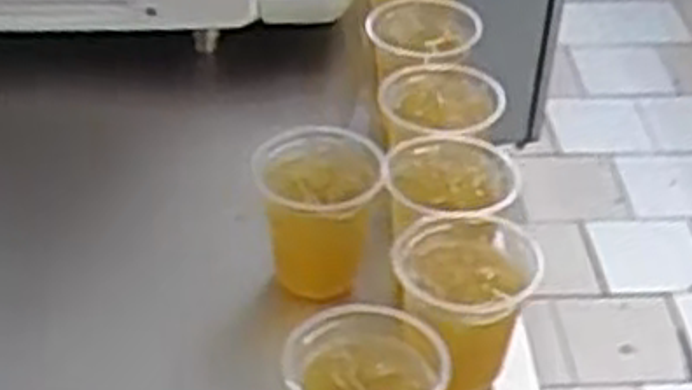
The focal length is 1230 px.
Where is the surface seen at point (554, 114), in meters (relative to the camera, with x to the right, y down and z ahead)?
(0.408, -0.157, 2.422)

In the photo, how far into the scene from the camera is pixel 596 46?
8.390ft

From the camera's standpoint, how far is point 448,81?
915 millimetres

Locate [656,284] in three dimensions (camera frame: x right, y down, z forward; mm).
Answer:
(523, 150, 2094)

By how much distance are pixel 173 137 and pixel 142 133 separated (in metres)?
0.03

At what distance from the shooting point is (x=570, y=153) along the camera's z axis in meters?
2.29

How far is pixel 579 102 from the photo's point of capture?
2450mm

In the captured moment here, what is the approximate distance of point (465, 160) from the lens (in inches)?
33.35

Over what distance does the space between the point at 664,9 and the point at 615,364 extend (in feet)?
3.40

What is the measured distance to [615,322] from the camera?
2012mm

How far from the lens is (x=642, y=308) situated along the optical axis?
2.06 meters

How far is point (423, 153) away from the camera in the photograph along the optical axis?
2.768 ft

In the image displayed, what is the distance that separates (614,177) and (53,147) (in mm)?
1358

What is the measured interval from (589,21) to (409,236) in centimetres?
193.6

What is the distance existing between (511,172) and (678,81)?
1.79 metres

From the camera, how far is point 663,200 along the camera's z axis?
224.9 cm

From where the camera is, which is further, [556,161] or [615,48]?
[615,48]

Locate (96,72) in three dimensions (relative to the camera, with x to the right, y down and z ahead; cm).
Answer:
(-22.6, -11.1, 111.3)

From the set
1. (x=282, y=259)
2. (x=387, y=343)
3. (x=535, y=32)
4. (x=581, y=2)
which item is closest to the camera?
(x=387, y=343)

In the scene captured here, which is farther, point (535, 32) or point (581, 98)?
point (581, 98)

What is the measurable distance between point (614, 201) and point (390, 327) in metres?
1.55

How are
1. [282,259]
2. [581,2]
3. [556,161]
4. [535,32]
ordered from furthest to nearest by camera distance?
[581,2] → [556,161] → [535,32] → [282,259]

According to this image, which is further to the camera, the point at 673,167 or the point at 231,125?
the point at 673,167
